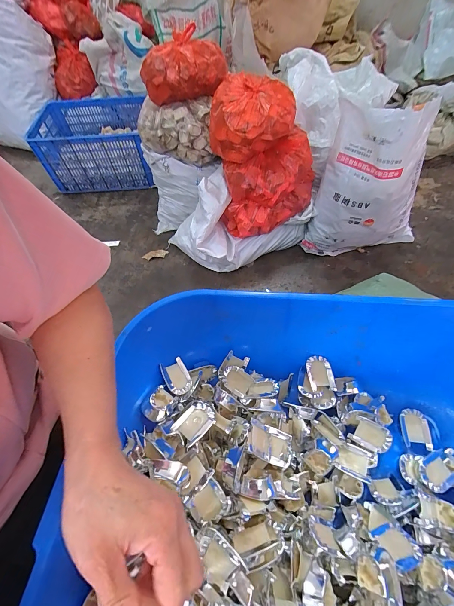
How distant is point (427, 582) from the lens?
28.4 cm

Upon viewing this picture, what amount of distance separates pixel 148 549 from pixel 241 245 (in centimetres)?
105.4

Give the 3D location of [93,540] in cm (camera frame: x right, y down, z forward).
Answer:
(-8.3, 14.7, 16.5)

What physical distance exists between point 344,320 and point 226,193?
83.0cm

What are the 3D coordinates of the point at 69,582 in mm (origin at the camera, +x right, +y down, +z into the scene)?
(-145, 257, 246)

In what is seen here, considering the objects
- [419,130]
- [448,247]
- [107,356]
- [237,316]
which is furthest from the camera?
[448,247]

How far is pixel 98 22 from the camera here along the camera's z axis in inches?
61.30

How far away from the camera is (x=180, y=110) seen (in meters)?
0.981

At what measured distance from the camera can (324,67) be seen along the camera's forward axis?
1198 mm

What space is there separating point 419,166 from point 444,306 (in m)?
0.934

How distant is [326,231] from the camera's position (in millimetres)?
1121

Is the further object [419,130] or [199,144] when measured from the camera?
[199,144]

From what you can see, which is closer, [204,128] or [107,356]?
[107,356]

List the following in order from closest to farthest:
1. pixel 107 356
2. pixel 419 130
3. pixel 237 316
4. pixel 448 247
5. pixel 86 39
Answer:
pixel 107 356, pixel 237 316, pixel 419 130, pixel 448 247, pixel 86 39

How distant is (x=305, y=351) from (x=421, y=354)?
171mm

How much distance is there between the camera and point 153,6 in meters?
1.066

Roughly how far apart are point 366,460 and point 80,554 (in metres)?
0.360

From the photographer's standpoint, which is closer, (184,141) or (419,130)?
(419,130)

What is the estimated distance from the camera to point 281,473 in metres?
0.355

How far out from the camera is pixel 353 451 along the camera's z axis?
0.382m

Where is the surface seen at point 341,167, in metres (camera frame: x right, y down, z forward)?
(0.427, -0.502, 0.991)

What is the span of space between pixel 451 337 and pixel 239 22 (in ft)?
5.216

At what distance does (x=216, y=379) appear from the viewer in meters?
0.452
